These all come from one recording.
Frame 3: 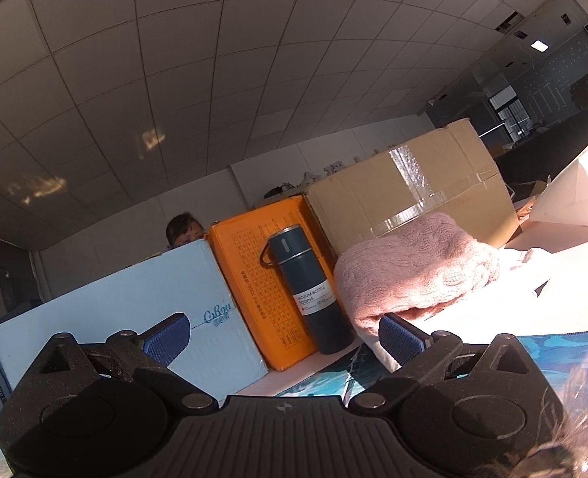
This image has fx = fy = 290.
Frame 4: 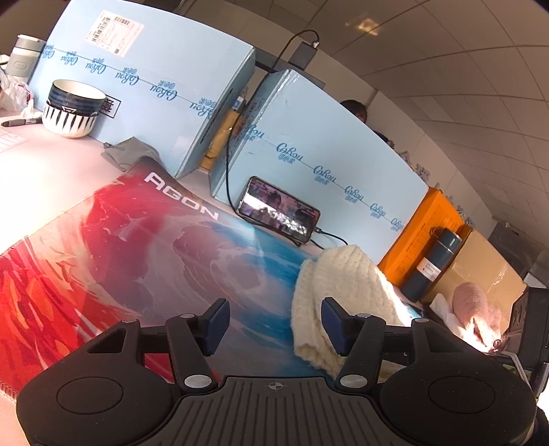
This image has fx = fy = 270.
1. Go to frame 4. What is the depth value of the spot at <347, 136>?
47.4 centimeters
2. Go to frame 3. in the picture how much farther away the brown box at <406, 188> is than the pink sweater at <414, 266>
21.1 centimeters
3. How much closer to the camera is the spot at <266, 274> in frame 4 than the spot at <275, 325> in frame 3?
17.0 centimeters
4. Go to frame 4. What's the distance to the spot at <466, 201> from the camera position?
433.6 centimeters
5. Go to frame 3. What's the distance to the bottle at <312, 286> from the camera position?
45.2 centimeters
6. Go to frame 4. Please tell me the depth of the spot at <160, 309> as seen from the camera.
16.5 centimeters
